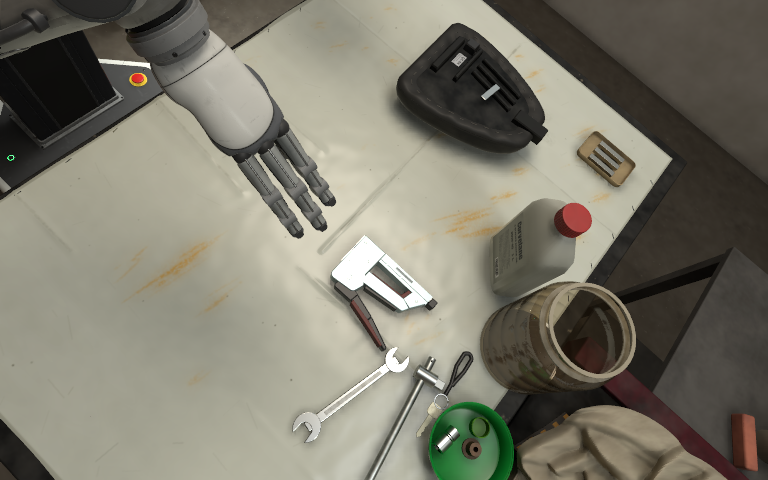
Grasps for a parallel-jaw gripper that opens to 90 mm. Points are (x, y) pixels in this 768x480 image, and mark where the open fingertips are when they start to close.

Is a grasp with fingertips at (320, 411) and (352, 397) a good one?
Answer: No

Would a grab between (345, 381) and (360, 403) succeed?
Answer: Yes

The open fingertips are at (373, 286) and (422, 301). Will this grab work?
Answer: No

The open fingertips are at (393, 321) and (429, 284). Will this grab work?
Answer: No

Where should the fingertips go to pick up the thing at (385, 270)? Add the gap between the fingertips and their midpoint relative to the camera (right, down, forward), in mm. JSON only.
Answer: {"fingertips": [[367, 303], [403, 266]], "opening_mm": 88, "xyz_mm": [3, 74, 771]}

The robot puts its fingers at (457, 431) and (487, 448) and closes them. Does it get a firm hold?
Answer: Yes

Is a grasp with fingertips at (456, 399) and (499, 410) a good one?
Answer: No

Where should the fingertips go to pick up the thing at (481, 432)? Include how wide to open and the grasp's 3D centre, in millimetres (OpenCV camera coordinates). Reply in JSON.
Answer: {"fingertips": [[459, 430], [488, 445]], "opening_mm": 50, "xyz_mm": [137, 302, 714]}

